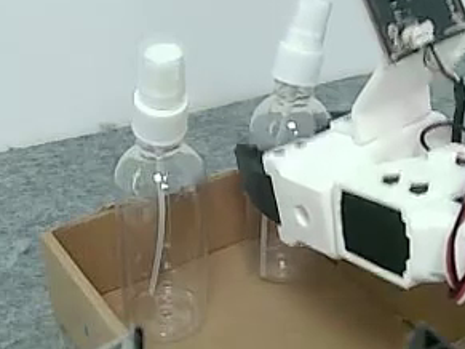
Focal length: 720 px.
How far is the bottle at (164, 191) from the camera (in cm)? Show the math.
True size ≈ 3.7 cm
Edge pixels: (118, 192), (203, 191)
Size in pixels = √((203 - 118)² + (192 - 191)²) = 85 px
Distance = focal length × true size / size in pixels = 720 × 3.7 / 85 = 31.3 cm
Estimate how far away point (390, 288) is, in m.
0.362
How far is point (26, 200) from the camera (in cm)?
43.3
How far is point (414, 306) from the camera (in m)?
0.350
